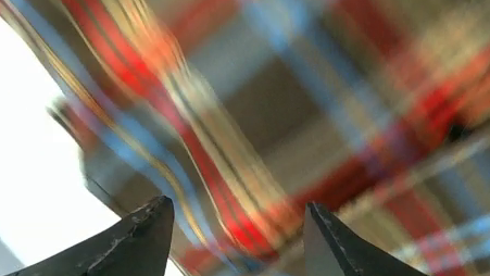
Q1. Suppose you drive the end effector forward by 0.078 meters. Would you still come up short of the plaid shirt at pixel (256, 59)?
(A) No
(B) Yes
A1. B

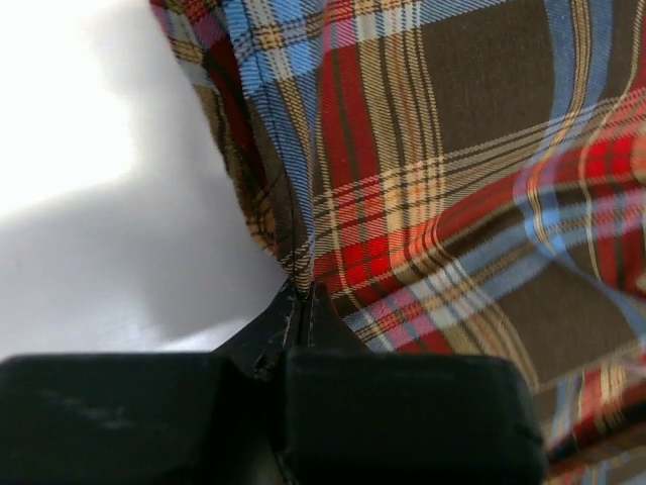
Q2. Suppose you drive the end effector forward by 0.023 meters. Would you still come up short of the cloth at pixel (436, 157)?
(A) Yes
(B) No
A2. A

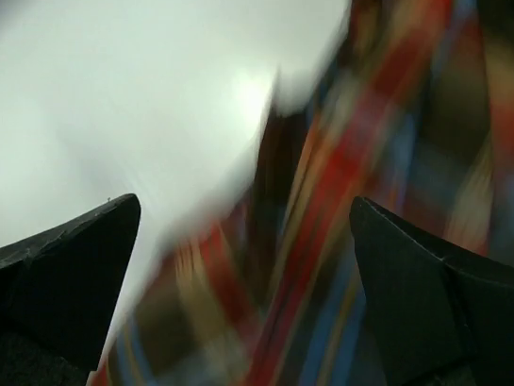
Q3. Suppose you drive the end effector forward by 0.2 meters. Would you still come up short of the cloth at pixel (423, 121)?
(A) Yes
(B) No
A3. B

